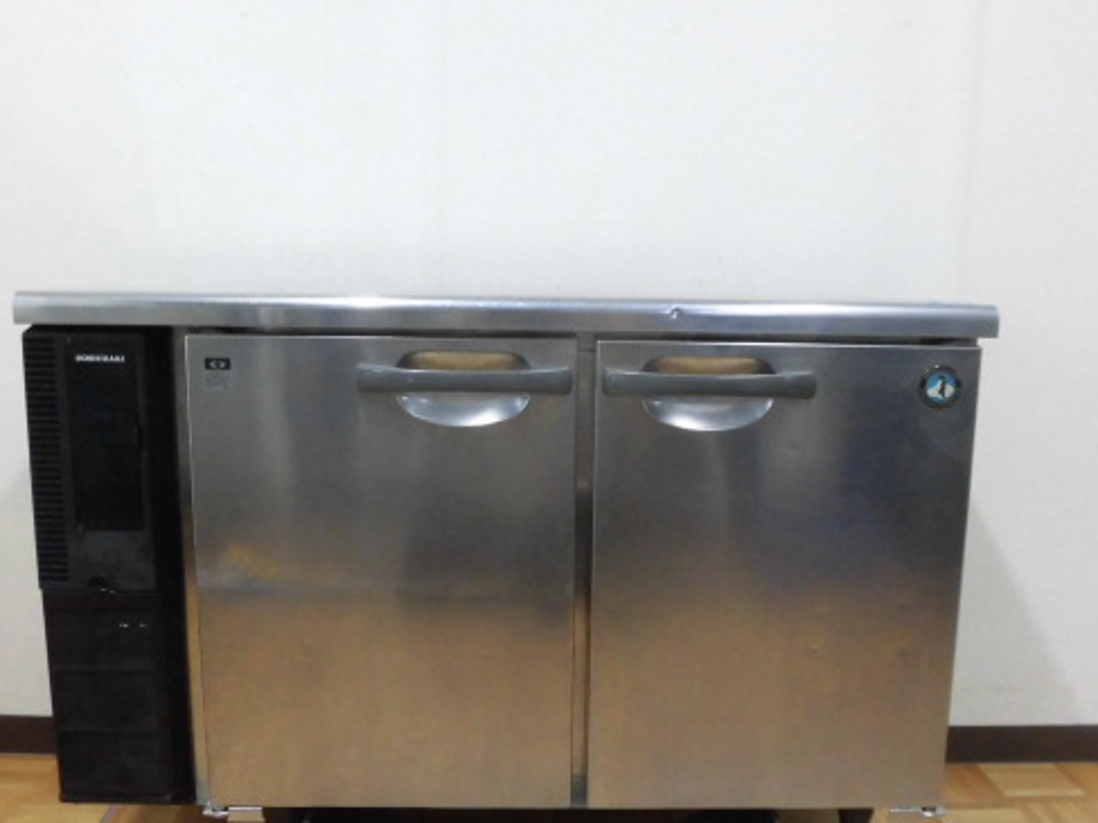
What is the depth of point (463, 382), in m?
1.194
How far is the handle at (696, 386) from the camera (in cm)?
121.7
